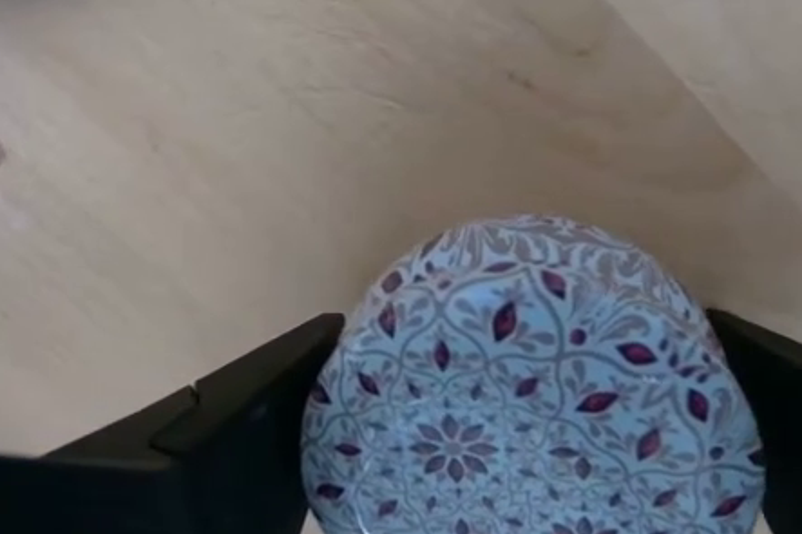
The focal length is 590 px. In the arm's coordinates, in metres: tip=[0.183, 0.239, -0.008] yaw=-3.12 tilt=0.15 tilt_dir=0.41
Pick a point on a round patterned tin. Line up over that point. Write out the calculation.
Round patterned tin: pixel (533, 395)
Spot straight below the gripper: (519, 336)
Offset right in the picture: about 0.003 m
Offset up in the picture: about 0.013 m (as if seen from straight overhead; perspective puts the point's pixel below the landing spot)
Picture right, in the arm's axes = (cos(yaw), sin(yaw)) = (cos(-3.12), sin(-3.12)) = (-1.000, -0.022)
Picture up, in the arm's axes = (-sin(yaw), cos(yaw)) = (0.022, -1.000)
Move = offset right * picture right + offset up * picture up = 0.003 * (-1.000, -0.022) + 0.013 * (0.022, -1.000) = (-0.003, -0.013) m
Target = tip + move = (0.183, 0.239) + (-0.003, -0.013) = (0.180, 0.226) m
Distance to move = sqrt((-0.003)^2 + (-0.013)^2) = 0.013 m
Already lined up (within 0.02 m)? 0.013 < 0.02, so yes
